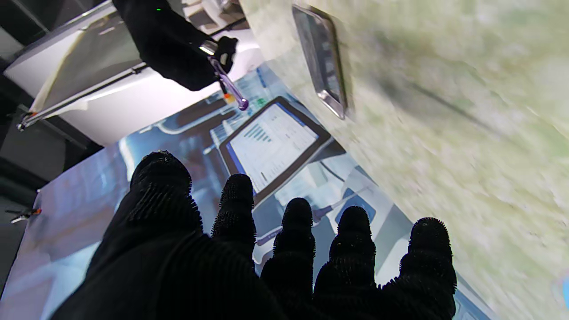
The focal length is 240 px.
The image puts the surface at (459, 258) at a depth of 0.371 m.
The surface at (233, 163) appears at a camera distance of 0.926 m.
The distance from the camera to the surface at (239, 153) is 0.950 m.
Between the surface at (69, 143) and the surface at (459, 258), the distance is 4.094 m.
